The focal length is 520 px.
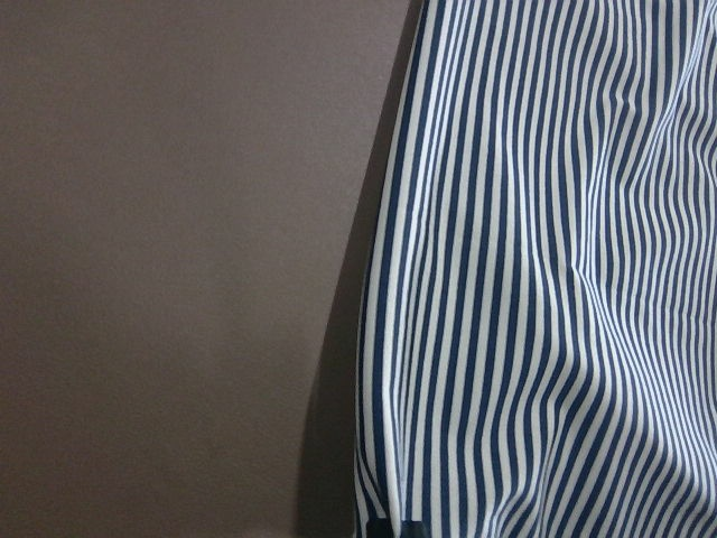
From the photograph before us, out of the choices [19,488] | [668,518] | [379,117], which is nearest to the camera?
[19,488]

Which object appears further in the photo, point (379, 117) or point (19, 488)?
point (379, 117)

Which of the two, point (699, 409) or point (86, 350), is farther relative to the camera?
point (699, 409)

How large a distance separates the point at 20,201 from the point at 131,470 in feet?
0.267

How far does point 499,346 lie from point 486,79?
10.9cm

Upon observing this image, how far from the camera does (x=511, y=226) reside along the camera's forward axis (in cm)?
20.3

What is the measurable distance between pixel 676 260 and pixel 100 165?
245mm

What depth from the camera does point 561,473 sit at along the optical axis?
0.196 m

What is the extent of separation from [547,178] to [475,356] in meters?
0.086

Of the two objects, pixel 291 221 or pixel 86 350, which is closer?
pixel 86 350

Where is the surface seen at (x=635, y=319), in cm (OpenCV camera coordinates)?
(12.2, 2.1, 22.9)

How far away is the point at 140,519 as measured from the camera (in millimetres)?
147

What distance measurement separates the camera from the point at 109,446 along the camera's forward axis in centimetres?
14.6

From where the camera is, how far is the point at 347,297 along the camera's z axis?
0.180 m

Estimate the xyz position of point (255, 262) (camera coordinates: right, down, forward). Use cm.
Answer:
(-3.3, -0.3, 16.8)

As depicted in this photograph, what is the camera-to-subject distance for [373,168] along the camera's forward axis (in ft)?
0.623

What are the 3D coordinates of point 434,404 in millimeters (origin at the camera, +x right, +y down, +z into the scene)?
(26, 46, 181)

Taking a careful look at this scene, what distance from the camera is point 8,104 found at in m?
0.146

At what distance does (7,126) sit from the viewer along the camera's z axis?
14.5 cm

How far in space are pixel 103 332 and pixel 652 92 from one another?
0.840 feet

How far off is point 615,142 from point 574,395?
119 mm

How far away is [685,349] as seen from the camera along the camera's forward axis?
0.795 feet

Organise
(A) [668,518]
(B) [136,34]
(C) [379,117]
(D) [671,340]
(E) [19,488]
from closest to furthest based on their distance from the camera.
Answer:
(E) [19,488], (B) [136,34], (C) [379,117], (A) [668,518], (D) [671,340]
